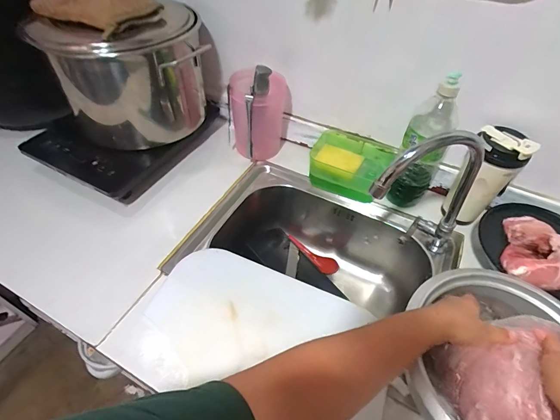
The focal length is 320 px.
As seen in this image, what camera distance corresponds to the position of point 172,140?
69.6cm

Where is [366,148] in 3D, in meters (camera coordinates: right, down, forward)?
(0.184, -0.131, 0.693)

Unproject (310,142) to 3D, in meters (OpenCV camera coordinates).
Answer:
(0.072, -0.161, 0.774)

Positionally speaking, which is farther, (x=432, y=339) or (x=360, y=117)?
(x=360, y=117)

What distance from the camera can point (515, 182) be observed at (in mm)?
614

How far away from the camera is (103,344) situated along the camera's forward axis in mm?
482

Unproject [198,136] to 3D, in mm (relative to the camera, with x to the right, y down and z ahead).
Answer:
(-191, -172, 759)

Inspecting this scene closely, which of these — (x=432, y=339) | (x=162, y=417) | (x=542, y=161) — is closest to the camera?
(x=162, y=417)

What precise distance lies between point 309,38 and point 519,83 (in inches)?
14.94

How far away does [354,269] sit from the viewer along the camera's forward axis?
2.551ft

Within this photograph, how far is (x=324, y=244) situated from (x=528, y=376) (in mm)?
490

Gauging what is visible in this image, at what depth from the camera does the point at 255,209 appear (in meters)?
0.694

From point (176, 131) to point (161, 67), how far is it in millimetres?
154

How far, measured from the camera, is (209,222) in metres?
0.638

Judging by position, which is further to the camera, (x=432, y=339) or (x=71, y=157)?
(x=71, y=157)

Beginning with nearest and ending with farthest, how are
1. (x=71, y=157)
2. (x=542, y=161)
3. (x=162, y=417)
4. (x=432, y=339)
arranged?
(x=162, y=417)
(x=432, y=339)
(x=542, y=161)
(x=71, y=157)

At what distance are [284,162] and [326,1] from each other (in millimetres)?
464

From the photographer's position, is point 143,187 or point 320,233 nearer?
point 143,187

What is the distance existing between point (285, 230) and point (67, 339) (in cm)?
115.4

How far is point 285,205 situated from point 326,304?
0.876 ft

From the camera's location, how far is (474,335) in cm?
37.1

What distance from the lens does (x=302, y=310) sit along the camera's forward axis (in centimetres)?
51.8

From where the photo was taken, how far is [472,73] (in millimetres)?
594
